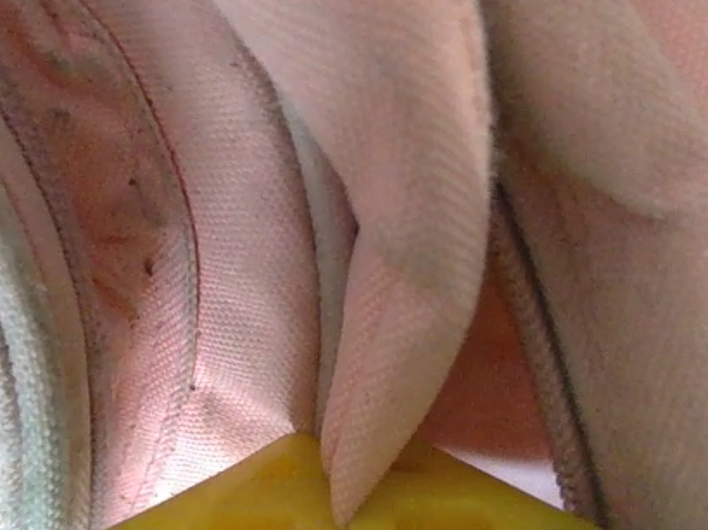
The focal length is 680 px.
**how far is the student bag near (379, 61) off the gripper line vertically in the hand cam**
2.3in up in the wrist view.

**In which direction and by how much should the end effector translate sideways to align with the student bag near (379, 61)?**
Approximately 0.1in to the right.

